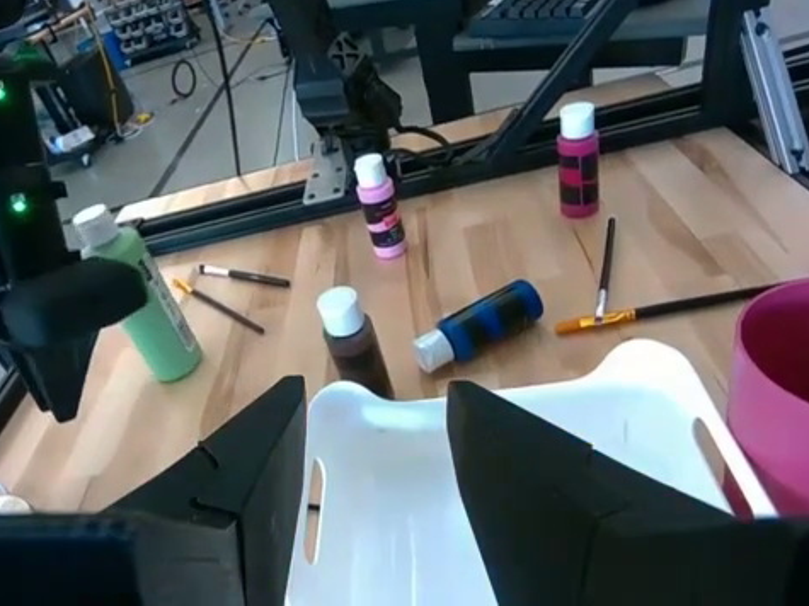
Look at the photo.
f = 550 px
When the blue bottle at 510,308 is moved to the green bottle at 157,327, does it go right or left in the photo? left
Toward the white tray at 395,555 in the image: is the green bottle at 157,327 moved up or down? down
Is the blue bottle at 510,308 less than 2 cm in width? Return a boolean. false
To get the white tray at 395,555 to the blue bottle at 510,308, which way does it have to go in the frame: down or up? up
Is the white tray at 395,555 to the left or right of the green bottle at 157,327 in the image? right
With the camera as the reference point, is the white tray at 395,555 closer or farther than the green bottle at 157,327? closer
